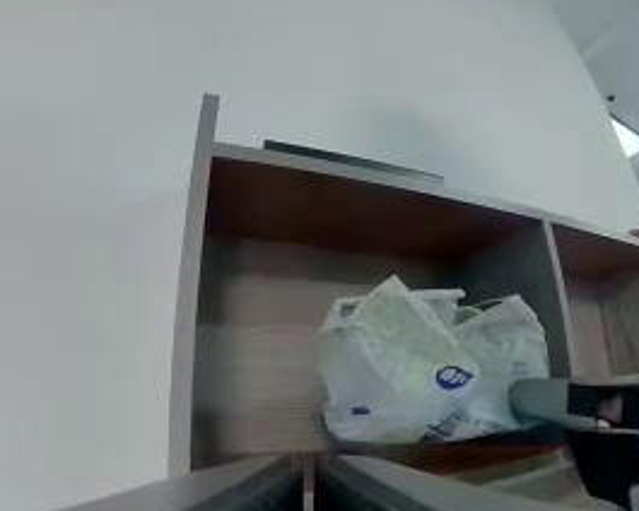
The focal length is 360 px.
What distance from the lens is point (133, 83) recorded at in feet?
1.284

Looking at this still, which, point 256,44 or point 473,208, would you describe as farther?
point 256,44

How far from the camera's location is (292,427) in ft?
1.013

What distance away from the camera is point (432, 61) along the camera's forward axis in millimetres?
599

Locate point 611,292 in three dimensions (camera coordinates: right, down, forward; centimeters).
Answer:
(47.0, 5.3, 49.8)

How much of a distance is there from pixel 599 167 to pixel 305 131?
2.257 ft

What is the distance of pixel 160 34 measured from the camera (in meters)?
0.430

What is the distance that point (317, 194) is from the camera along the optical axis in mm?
282

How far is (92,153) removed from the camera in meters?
0.344

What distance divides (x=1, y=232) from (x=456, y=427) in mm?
431

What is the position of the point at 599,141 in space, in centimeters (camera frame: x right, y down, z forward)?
(67.3, -28.6, 74.9)

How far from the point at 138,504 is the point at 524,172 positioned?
66.7 centimetres

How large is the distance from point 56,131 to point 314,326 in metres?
0.352

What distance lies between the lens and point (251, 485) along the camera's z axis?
81 millimetres

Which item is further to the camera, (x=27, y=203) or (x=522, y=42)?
(x=522, y=42)

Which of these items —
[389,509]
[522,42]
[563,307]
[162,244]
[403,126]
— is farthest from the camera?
[522,42]

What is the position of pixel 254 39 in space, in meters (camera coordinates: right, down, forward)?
(-0.090, -0.309, 0.477)

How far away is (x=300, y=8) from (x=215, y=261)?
0.461 m

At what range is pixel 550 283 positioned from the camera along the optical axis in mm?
303

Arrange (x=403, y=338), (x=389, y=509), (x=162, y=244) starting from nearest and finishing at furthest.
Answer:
(x=389, y=509) < (x=403, y=338) < (x=162, y=244)

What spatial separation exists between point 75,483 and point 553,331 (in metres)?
0.436

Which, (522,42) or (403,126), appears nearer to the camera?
(403,126)

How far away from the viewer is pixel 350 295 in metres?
0.376
